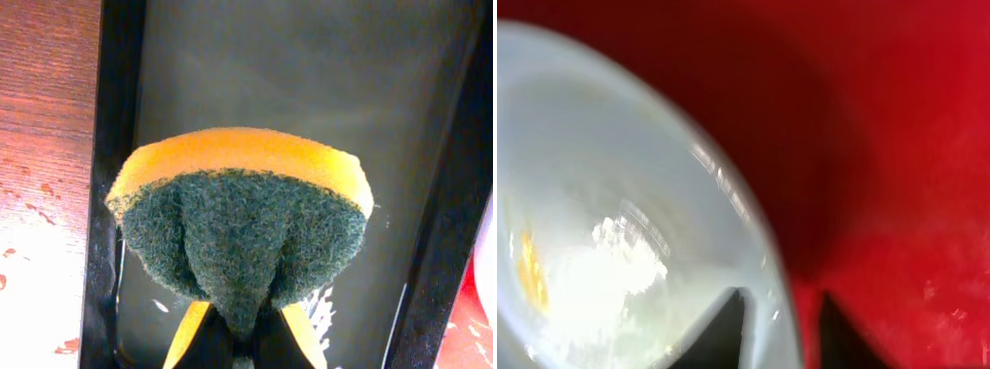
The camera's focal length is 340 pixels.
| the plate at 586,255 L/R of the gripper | left |
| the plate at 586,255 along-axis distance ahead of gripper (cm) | 3.2 |
